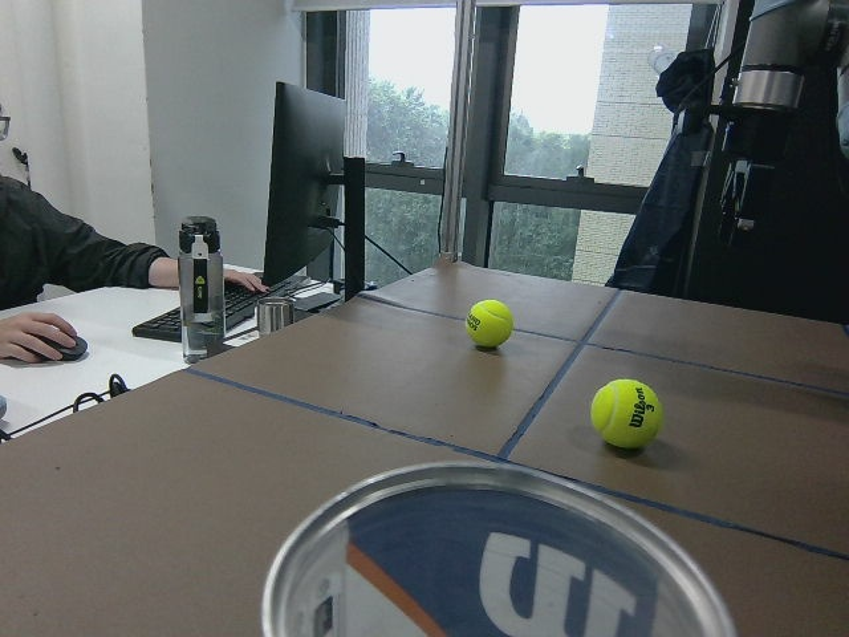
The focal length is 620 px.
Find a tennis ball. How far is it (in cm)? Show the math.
Location: (626, 412)
Edge pixels: (590, 414), (662, 414)
Apparent span = 662 - 590 = 72 px
Actual span ≈ 6.7 cm
Depth = focal length · actual span / apparent span = 620 · 6.7 / 72 = 57.7 cm
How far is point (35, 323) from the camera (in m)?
1.014
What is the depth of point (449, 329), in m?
0.954
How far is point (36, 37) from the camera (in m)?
2.163
